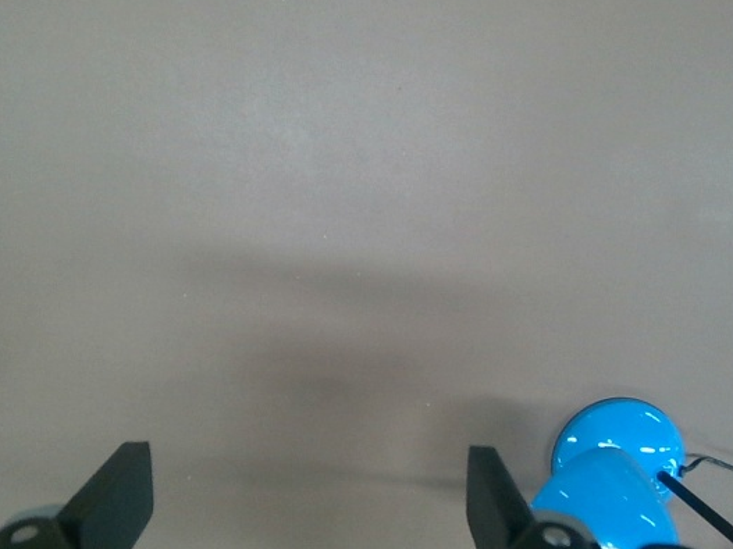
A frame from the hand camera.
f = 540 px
Which of the spot at pixel [221, 34] and the spot at pixel [597, 480] is at the greater distance from the camera? Use a full sentence.
Of the spot at pixel [221, 34] and the spot at pixel [597, 480], the one sitting further away is the spot at pixel [221, 34].

From where the camera stands, is the spot at pixel [447, 505] or the spot at pixel [223, 156] closer? Use a full sentence.
Comparing the spot at pixel [447, 505] with the spot at pixel [223, 156], the nearer to the camera is the spot at pixel [223, 156].

Could you tell me how far apart the spot at pixel [296, 143] and the spot at pixel [447, 505] really are? A rough figure will do. Use a full sentence.
In the real scene, the spot at pixel [296, 143] and the spot at pixel [447, 505] are separated by 41 centimeters, point to point.

80 centimeters — is the spot at pixel [312, 242] closer than that to the camera? Return a boolean.
true

Range to the spot at pixel [71, 225]? A rough figure will do. Use a full sentence.
The z-distance from the camera to the spot at pixel [71, 225] is 50 centimeters.

The spot at pixel [71, 225] and the spot at pixel [597, 480]: distance? A rough figure will do. Use a full sentence.
The Euclidean distance from the spot at pixel [71, 225] to the spot at pixel [597, 480] measures 49 centimeters.

